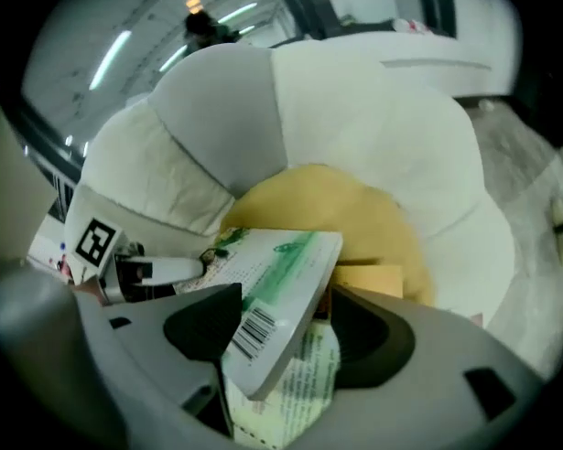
1. whether the spot at pixel (238,203) is farther from the viewer than the spot at pixel (300,170)
A. No B. Yes
B.
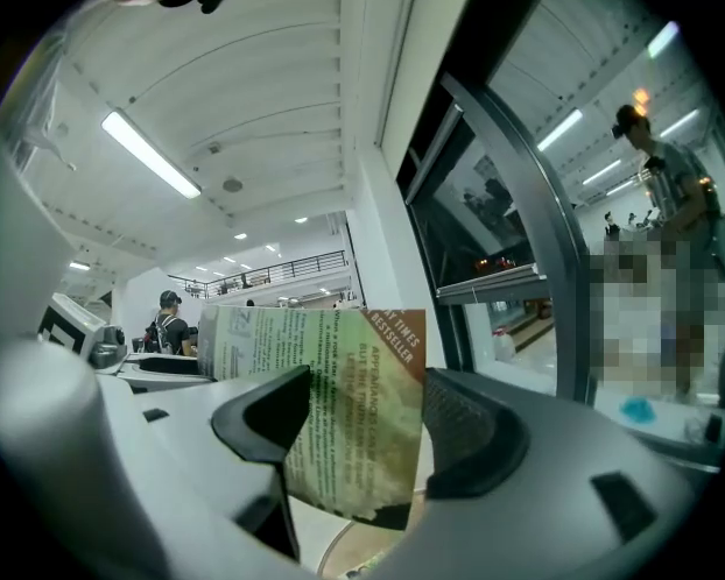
2. whether the spot at pixel (248,291) is farther from the viewer than the spot at pixel (248,197)
A. Yes B. No
A.
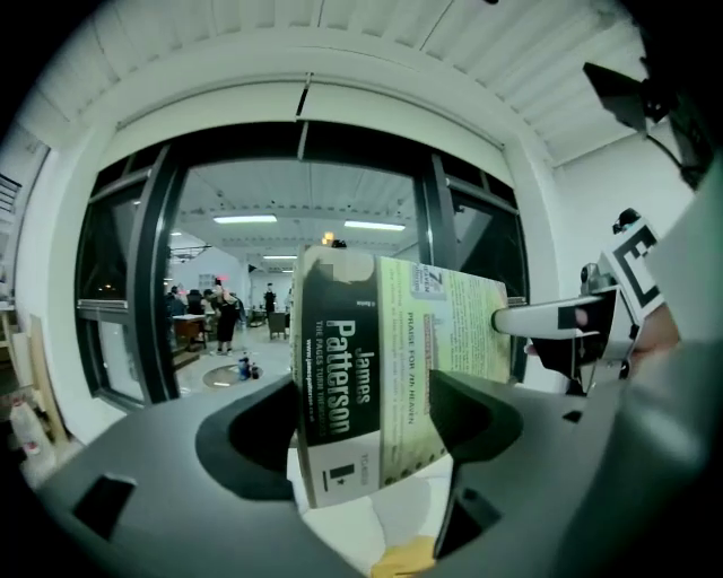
3. whether the spot at pixel (290,202) is farther from the viewer than the spot at pixel (469,244)
A. No B. Yes
B.
